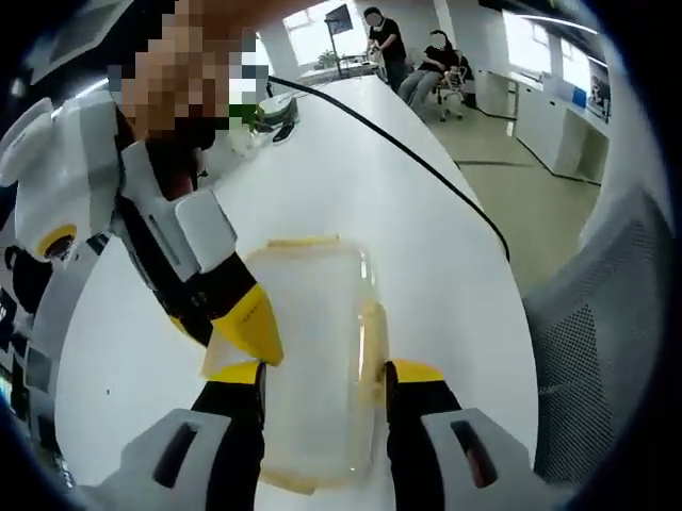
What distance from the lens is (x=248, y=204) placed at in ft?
1.258

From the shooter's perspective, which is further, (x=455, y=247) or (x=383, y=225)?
(x=383, y=225)

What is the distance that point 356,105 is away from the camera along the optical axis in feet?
2.135

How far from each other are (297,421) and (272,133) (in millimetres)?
748

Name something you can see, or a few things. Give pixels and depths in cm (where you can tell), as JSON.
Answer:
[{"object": "clear plastic food container", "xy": [313, 341]}, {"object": "grey mesh chair", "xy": [607, 318]}, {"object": "white table", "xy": [427, 267], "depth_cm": 22.5}, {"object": "black cable", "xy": [425, 164]}]

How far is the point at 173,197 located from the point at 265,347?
82 millimetres

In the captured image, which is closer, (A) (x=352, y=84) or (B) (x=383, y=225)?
(B) (x=383, y=225)

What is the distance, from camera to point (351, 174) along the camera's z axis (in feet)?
1.201

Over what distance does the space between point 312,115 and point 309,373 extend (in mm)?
779

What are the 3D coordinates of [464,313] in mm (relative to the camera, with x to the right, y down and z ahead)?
(120, 52, 184)

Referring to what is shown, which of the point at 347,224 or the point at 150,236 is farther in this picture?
the point at 347,224

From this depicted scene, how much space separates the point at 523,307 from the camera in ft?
0.556

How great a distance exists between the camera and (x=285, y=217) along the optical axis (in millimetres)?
330

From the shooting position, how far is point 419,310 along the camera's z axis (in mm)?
199

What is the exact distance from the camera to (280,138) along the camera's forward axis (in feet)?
1.873

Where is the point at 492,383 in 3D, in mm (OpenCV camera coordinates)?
(133, 108, 136)

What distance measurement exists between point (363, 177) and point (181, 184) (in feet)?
1.027

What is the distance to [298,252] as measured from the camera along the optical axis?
0.279 m
